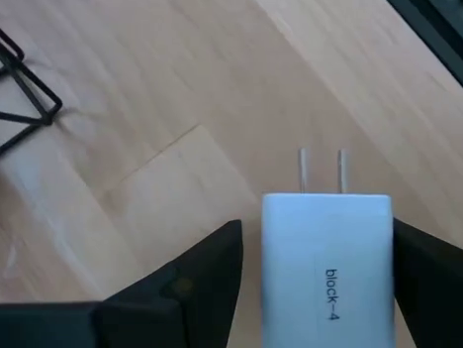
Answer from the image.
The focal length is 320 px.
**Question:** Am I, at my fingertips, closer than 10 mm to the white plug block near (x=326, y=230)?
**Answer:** nope

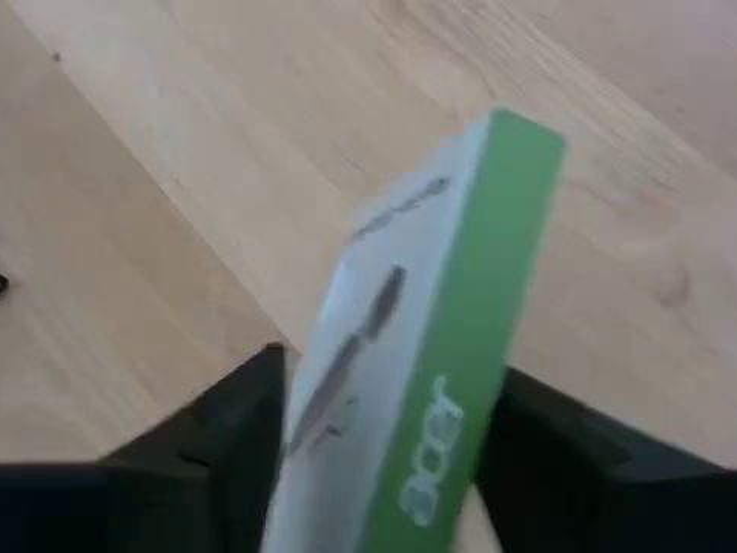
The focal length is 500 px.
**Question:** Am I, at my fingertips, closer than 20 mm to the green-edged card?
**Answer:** nope

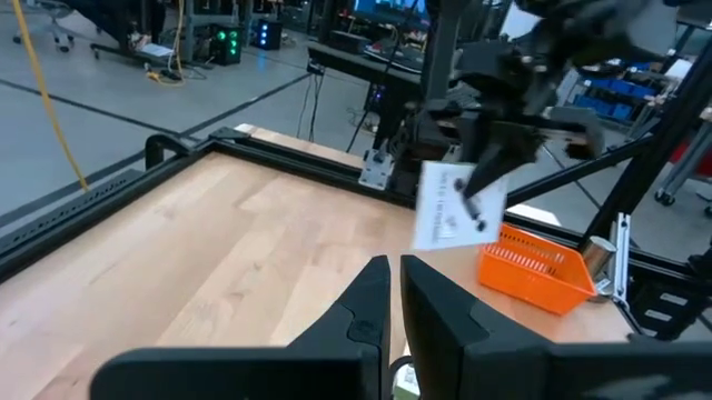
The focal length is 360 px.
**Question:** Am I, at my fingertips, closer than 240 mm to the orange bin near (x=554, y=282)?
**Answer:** nope

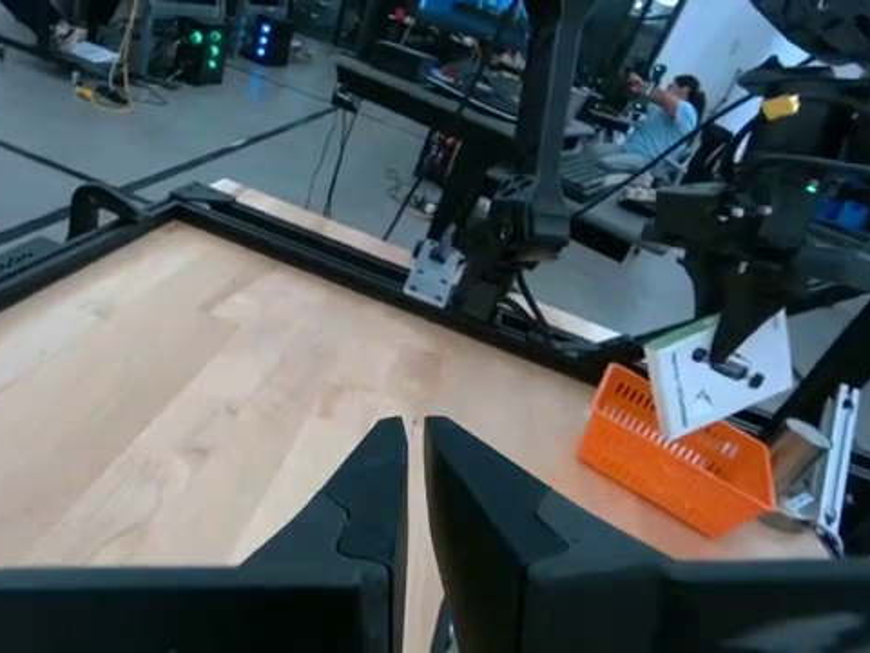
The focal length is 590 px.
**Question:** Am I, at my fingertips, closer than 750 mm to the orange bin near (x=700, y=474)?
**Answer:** yep

